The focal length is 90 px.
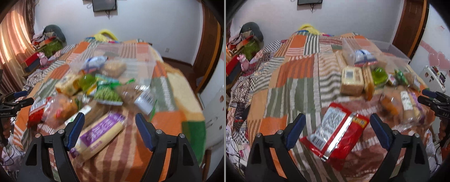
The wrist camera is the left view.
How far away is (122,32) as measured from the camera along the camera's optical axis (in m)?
1.221

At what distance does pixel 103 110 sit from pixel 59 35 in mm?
1817

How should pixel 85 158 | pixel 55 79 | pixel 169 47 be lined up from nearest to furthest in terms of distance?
pixel 85 158 < pixel 55 79 < pixel 169 47

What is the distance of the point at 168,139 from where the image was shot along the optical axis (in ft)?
0.198

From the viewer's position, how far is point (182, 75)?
0.246 m

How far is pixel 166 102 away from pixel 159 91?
38 millimetres

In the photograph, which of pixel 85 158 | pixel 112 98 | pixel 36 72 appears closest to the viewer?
pixel 85 158

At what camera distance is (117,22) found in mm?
1082

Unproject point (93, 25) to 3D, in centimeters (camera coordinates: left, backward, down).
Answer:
(26.8, -115.6, -118.2)

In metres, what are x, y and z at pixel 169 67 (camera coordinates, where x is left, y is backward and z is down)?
(-0.234, -0.267, -0.097)

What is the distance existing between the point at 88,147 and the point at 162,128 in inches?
5.05

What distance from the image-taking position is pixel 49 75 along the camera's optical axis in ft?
1.340

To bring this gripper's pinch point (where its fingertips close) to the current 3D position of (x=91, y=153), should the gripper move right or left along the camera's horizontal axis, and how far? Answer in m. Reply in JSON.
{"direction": "left", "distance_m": 0.027}

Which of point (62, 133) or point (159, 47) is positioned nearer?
point (62, 133)

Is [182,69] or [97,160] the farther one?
[182,69]

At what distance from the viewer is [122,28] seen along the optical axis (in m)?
1.152

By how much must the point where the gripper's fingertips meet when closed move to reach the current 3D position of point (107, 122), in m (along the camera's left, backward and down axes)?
(0.004, -0.011, 0.013)

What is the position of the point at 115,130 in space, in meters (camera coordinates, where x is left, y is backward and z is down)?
(-0.009, -0.129, 0.061)

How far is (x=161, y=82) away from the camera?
0.205 m

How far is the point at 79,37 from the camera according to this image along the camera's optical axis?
4.413 feet

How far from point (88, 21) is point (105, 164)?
172.8 centimetres

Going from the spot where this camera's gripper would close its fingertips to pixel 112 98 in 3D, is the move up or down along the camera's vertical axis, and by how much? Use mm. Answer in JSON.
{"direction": "up", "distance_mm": 26}

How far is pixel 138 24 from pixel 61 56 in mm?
1284

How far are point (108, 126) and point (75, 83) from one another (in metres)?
0.141

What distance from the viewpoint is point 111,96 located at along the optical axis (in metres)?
0.151

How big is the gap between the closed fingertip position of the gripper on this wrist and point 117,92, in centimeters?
4.8

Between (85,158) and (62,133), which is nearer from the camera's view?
(62,133)
